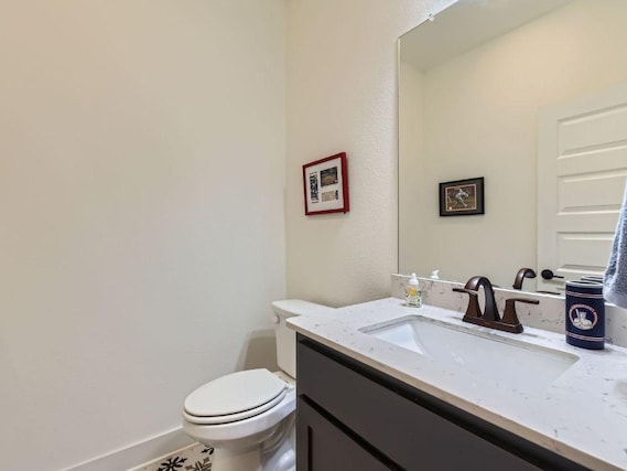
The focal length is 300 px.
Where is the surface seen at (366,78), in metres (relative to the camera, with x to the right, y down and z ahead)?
(0.23, -0.68, 1.32)

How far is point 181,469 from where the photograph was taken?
1345 millimetres

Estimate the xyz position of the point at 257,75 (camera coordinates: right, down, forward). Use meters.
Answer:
(-0.32, -0.90, 1.69)

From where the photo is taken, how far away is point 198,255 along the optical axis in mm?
1499

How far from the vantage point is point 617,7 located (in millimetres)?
758

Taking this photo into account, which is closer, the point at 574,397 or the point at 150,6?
the point at 574,397

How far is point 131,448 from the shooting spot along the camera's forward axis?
1.33 m

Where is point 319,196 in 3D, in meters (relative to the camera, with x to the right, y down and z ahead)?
(0.02, -0.20, 1.55)

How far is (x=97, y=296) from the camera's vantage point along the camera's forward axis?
4.13 ft

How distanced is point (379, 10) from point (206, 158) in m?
1.01

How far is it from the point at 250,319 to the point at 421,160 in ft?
3.91

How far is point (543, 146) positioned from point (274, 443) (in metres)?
1.41

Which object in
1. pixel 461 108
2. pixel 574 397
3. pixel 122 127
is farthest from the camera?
pixel 122 127

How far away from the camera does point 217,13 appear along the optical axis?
154 centimetres

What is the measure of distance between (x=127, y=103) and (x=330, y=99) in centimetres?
94

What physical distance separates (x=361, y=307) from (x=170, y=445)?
1199mm

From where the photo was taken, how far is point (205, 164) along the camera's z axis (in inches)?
59.7

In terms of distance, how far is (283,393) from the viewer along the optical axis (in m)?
1.19

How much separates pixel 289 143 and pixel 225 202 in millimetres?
534

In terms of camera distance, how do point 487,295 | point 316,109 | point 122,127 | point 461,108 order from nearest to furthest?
1. point 487,295
2. point 461,108
3. point 122,127
4. point 316,109

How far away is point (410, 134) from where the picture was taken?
122 centimetres

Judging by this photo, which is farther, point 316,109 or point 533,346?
point 316,109

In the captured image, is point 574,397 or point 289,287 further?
point 289,287
